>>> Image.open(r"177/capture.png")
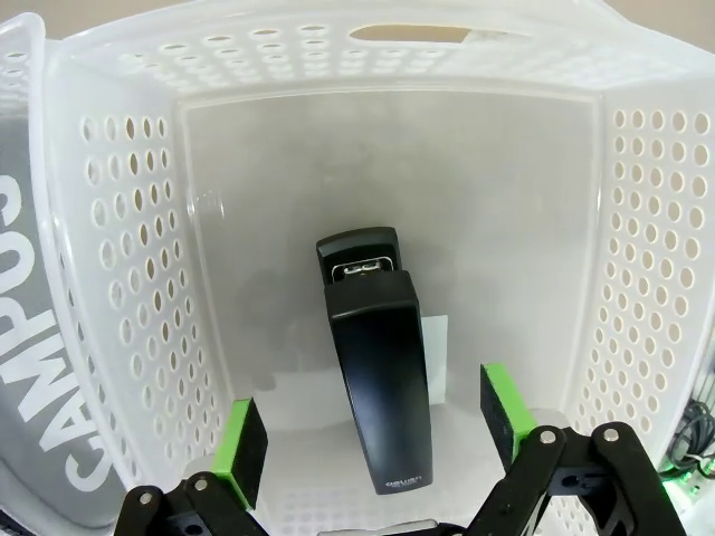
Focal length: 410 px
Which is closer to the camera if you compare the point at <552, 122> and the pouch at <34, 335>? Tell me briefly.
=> The pouch at <34, 335>.
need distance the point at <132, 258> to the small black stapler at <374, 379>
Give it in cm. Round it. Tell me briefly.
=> roughly 9 centimetres
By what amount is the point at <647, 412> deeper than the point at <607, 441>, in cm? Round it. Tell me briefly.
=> Something like 6 centimetres.
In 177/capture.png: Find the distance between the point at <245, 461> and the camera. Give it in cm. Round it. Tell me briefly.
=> 11 centimetres or so.
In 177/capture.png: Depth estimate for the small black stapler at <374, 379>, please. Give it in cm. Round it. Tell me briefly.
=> The camera is 14 centimetres from the small black stapler at <374, 379>.
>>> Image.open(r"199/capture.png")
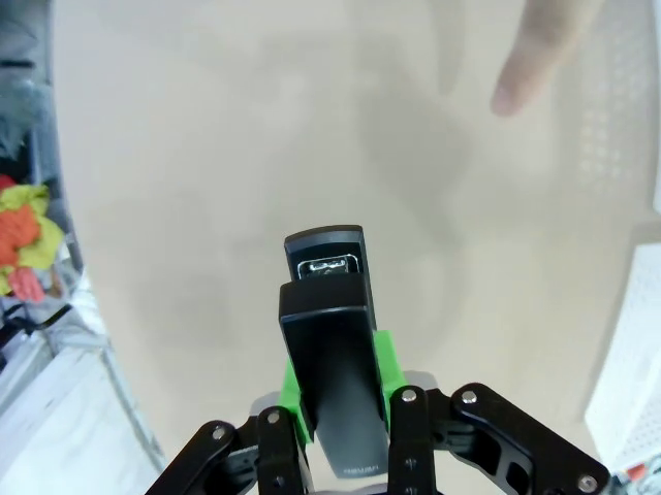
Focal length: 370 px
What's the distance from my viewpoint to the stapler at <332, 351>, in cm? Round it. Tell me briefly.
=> That's 11 centimetres.
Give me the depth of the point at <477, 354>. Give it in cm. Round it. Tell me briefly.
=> Approximately 27 centimetres.
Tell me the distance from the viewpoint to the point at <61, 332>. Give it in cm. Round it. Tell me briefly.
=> 133 centimetres, roughly.
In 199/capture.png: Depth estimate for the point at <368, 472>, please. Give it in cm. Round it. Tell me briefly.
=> The depth is 14 centimetres.
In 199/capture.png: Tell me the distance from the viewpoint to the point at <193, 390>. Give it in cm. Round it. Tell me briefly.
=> Around 27 centimetres.
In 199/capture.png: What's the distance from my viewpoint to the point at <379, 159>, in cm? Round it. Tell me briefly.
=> Close to 21 centimetres.
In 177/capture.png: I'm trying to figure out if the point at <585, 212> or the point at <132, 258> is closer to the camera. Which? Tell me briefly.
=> Looks like the point at <132, 258>.
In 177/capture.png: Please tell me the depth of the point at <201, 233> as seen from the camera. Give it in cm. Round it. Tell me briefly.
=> The point at <201, 233> sits about 16 centimetres away.
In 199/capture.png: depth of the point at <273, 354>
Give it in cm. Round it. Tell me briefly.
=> It's roughly 26 centimetres from the lens.
